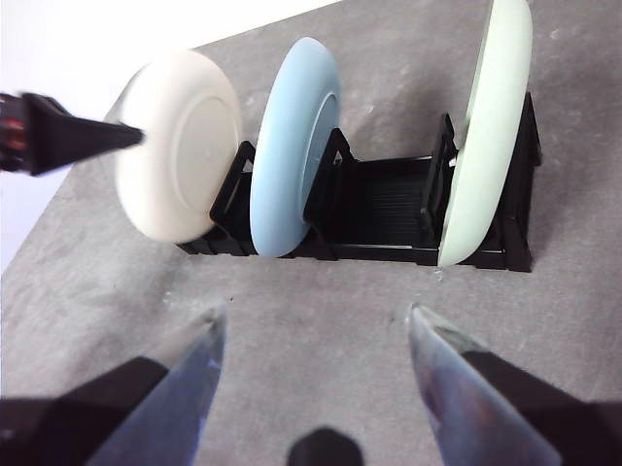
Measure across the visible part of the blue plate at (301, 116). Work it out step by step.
True size: about 17.7 cm
Edge pixels: (263, 254), (322, 45)
Size in the image = sqrt((322 - 263)^2 + (254 - 45)^2) = 217 px
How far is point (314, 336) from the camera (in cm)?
40.7
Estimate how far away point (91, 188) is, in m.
0.79
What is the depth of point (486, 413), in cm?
8.7
